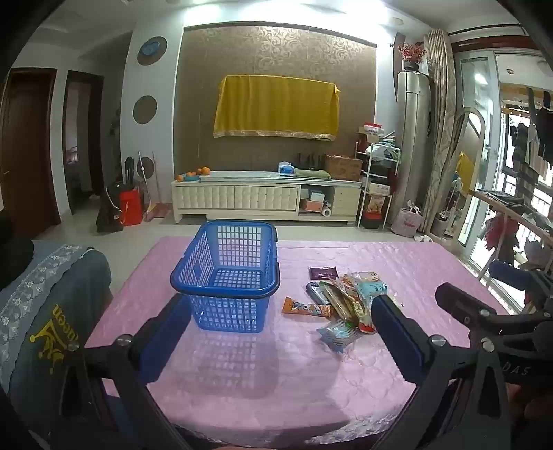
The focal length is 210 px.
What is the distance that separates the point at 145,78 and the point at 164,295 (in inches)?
83.08

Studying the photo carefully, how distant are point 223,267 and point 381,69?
2337 millimetres

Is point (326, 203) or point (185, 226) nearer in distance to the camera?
point (185, 226)

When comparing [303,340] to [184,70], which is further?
[184,70]

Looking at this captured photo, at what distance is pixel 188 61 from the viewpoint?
135.6cm

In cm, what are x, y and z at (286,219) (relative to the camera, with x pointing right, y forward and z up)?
(5.1, 178.8, 10.9)

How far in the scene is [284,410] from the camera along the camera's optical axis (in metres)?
0.22

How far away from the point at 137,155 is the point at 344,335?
7.160 ft

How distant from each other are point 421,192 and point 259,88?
1.79 m

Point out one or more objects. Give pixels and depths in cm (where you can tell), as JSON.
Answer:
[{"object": "empty blue plastic basket", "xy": [226, 277], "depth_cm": 49.2}, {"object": "white TV cabinet", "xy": [266, 197], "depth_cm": 169.2}, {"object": "blue-grey cushioned seat", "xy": [45, 312]}, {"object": "shelf rack", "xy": [378, 183], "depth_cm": 166.6}, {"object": "pink tablecloth", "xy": [242, 381], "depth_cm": 25.9}]

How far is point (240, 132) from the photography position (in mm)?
1663

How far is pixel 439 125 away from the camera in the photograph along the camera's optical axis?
137.1 cm

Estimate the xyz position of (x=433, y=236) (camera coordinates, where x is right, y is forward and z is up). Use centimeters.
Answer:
(153.6, 171.6, -4.3)

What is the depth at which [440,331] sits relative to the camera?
335mm

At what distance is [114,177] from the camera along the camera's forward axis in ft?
7.47

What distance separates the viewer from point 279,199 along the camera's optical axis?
1.71 metres

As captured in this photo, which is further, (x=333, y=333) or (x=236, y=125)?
(x=236, y=125)

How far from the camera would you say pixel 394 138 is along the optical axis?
64.89 inches
